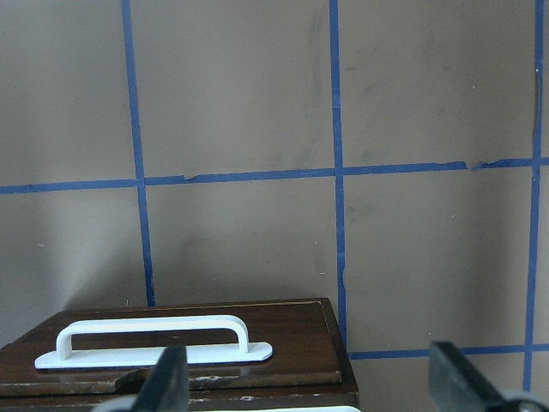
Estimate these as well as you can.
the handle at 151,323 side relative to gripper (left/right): left
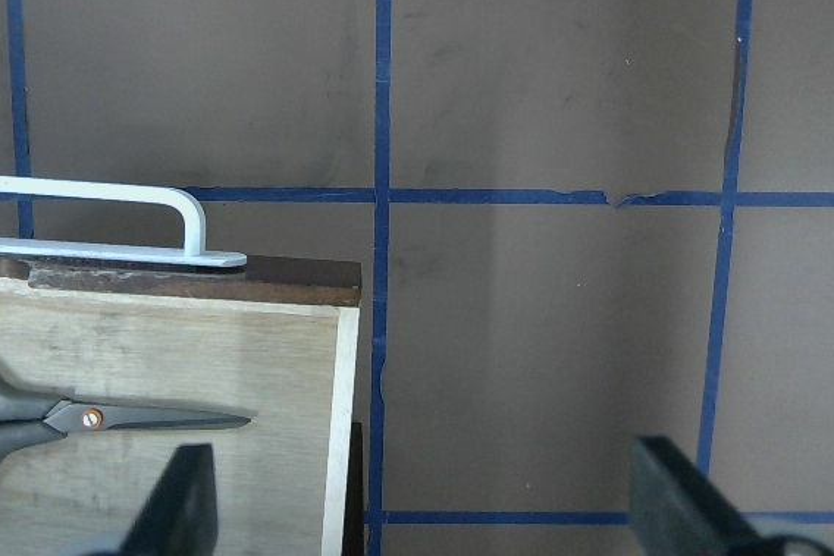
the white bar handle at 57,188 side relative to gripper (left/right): left
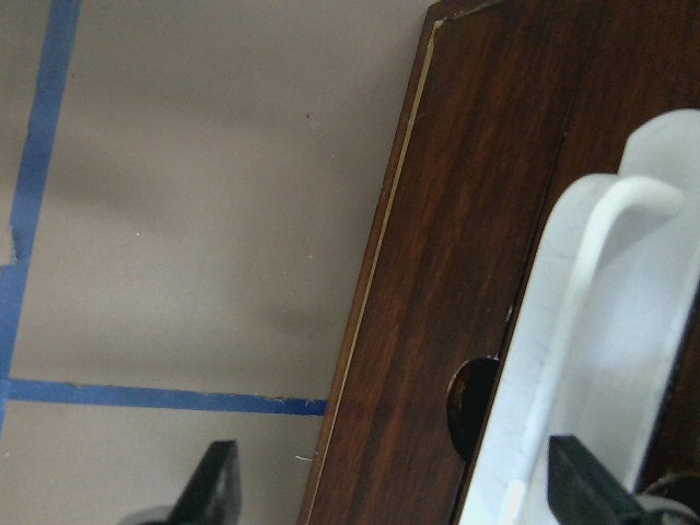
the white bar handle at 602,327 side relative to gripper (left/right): right
